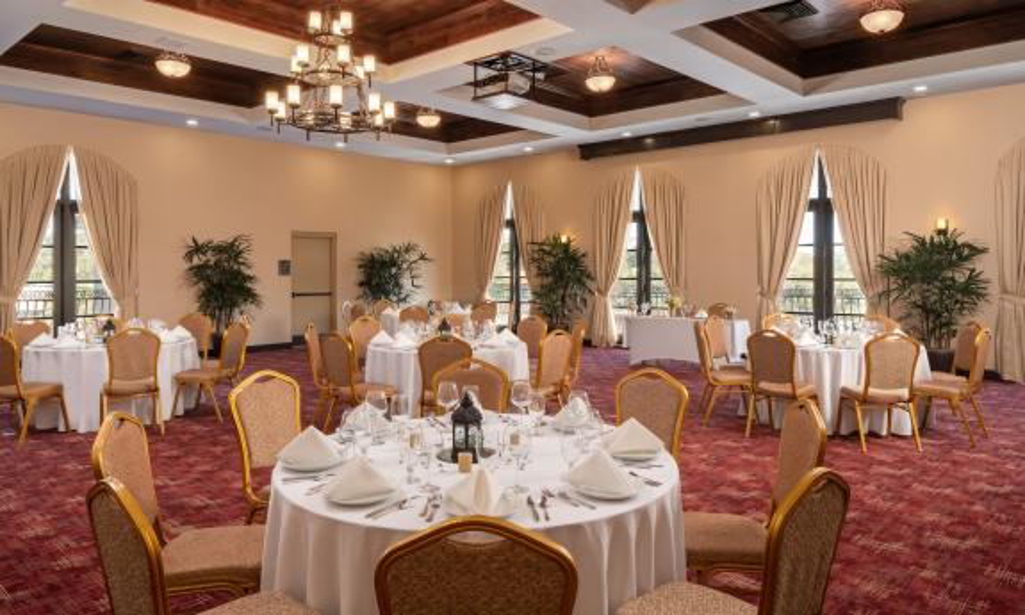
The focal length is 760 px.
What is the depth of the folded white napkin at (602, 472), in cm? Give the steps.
Edge pixels: (565, 479), (636, 479)
True size ≈ 24.2 cm
Apparent size = 636 - 565 = 71 px
Depth = focal length · true size / apparent size = 760 · 24.2 / 71 = 259.0 cm
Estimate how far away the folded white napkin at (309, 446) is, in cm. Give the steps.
Edge pixels: (277, 456), (341, 456)
True size ≈ 24.4 cm
Apparent size = 341 - 277 = 64 px
Depth = focal length · true size / apparent size = 760 · 24.4 / 64 = 289.8 cm
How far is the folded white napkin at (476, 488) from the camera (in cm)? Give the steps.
Edge pixels: (444, 496), (501, 496)
True size ≈ 18.1 cm
Apparent size = 501 - 444 = 57 px
Depth = focal length · true size / apparent size = 760 · 18.1 / 57 = 241.3 cm
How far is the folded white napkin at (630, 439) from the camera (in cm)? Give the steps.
Edge pixels: (605, 444), (662, 440)
True size ≈ 23.0 cm
Apparent size = √((662 - 605)² + (444 - 440)²) = 57 px
Depth = focal length · true size / apparent size = 760 · 23.0 / 57 = 306.7 cm
